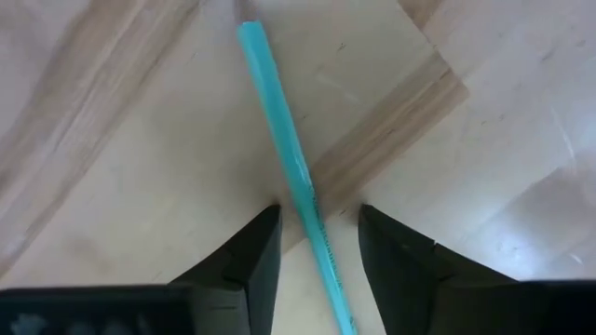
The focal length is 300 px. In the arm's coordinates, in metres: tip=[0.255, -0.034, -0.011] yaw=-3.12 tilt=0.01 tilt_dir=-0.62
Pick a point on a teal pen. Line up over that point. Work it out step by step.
Teal pen: pixel (283, 159)
Going straight down, the gripper lands at: (325, 215)
Error right in the picture ≈ -0.015 m
Error up in the picture ≈ 0.022 m
Picture right, in the arm's axes = (cos(yaw), sin(yaw)) = (cos(-3.12), sin(-3.12)) = (-1.000, -0.022)
Picture up, in the arm's axes = (-sin(yaw), cos(yaw)) = (0.022, -1.000)
Move = error right × picture right + error up × picture up = -0.015 × (-1.000, -0.022) + 0.022 × (0.022, -1.000) = (0.015, -0.022) m
Goal = tip + move = (0.255, -0.034) + (0.015, -0.022) = (0.270, -0.056) m
Distance to move = √(0.015² + (-0.022)²) = 0.027 m
Lined up before the move (within 0.02 m)? 0.027 ≥ 0.02, so no
